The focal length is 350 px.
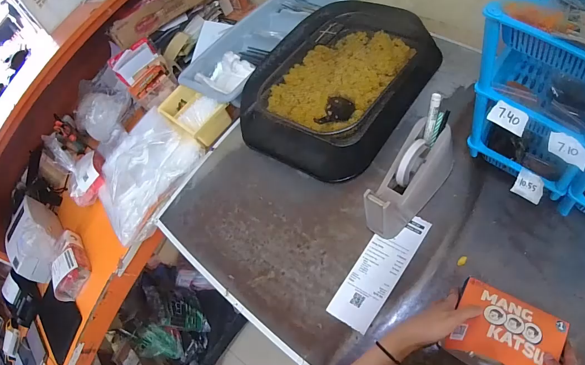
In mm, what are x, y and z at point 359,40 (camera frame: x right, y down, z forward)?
(149, -360, 799)

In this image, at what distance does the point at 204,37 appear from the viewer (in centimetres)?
102.9

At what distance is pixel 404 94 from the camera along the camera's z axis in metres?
0.679

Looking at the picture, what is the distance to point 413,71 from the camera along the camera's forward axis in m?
0.684

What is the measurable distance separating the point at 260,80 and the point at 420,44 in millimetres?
367

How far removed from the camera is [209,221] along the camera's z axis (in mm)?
709

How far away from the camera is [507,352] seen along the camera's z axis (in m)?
0.311

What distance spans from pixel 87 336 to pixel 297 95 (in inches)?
31.20

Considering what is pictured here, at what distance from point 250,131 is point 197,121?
0.500ft

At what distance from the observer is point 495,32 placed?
1.100ft

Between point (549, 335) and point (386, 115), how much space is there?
1.636 ft

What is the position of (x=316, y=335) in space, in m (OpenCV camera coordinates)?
(0.032, 0.246, 0.519)

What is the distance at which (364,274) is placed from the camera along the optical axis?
540 millimetres

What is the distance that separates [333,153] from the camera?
65.8 centimetres

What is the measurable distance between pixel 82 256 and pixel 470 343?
2.999 feet

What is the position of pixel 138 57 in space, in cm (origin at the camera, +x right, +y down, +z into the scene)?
(-45.8, -36.8, 88.1)

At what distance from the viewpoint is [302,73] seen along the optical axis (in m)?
0.759
